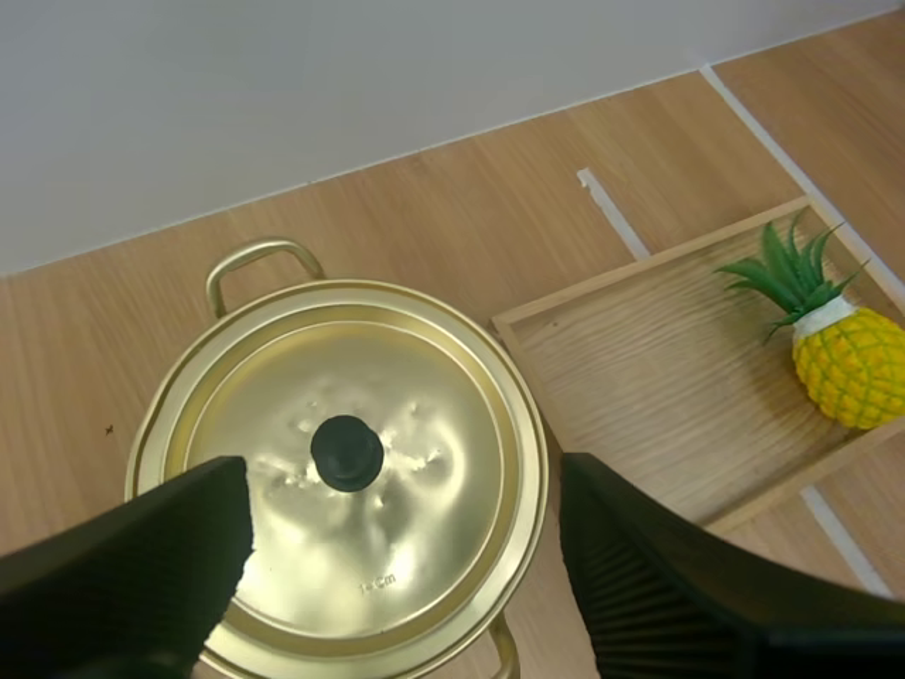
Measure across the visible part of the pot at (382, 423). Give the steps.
Real span ≈ 16.9 cm
Edge pixels: (136, 438), (544, 503)
Apparent span = √((544 − 136)² + (503 − 438)²) = 413 px
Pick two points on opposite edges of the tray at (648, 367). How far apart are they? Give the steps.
Real span ≈ 16.1 cm
Edge pixels: (656, 255), (756, 512)
Apparent span = √((756 − 656)² + (512 − 255)²) = 276 px
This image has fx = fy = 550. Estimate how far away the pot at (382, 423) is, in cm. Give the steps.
Depth = focal length × real span ÷ apparent span = 550 × 16.9 ÷ 413 = 22.5 cm
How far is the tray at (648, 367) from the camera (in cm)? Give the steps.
Depth = focal length × real span ÷ apparent span = 550 × 16.1 ÷ 276 = 32.1 cm
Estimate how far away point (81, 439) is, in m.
0.29
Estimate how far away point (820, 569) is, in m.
0.30
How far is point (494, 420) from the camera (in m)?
0.25
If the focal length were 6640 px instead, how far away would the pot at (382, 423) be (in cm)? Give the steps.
Depth = focal length × real span ÷ apparent span = 6640 × 16.9 ÷ 413 = 271.7 cm
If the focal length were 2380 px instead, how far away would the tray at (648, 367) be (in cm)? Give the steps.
Depth = focal length × real span ÷ apparent span = 2380 × 16.1 ÷ 276 = 138.8 cm
